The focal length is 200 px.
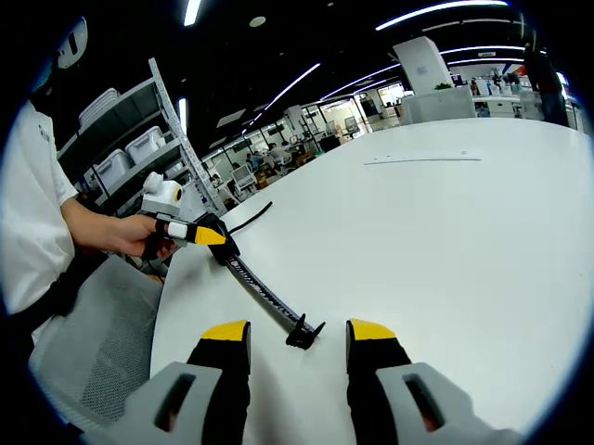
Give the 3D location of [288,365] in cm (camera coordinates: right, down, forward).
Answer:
(-0.8, 9.8, 11.7)

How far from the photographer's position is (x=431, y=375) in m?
0.04

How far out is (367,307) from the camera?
13.4 centimetres

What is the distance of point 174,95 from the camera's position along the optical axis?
2111 mm

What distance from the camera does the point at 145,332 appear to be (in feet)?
0.78

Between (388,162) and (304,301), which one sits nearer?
(304,301)

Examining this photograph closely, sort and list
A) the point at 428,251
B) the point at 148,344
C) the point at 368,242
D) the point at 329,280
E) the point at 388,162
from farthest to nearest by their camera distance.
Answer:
1. the point at 388,162
2. the point at 148,344
3. the point at 368,242
4. the point at 329,280
5. the point at 428,251

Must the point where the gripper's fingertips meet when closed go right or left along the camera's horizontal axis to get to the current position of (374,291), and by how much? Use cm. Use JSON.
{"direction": "right", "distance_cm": 5.5}

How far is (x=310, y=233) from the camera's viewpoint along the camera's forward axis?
27.8 cm

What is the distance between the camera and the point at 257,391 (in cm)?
10.3

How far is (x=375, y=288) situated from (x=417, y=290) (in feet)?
0.11

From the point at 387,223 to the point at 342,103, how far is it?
615.0cm

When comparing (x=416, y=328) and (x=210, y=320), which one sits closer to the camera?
(x=416, y=328)

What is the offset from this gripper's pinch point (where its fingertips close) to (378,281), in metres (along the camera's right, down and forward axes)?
(0.061, -0.019, 0.024)

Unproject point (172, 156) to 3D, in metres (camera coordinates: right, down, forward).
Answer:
(-0.916, -0.530, 1.122)

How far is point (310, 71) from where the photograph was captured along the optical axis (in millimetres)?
3700

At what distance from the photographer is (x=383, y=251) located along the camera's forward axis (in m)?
0.18

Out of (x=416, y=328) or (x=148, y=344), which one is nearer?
(x=416, y=328)

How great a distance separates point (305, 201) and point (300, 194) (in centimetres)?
7.5

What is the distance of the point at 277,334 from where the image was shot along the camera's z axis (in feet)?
0.49

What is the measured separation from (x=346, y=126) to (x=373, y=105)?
4.145 feet

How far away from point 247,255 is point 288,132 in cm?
563.4

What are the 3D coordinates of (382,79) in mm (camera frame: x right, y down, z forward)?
(2522, -4597, 4275)

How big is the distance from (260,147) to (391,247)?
567.6cm

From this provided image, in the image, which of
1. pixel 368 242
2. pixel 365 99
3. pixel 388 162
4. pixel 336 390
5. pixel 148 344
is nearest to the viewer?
pixel 336 390

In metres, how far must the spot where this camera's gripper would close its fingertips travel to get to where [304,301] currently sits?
0.04

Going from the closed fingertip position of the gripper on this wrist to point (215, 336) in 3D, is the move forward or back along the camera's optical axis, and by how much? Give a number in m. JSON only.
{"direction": "back", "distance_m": 0.049}
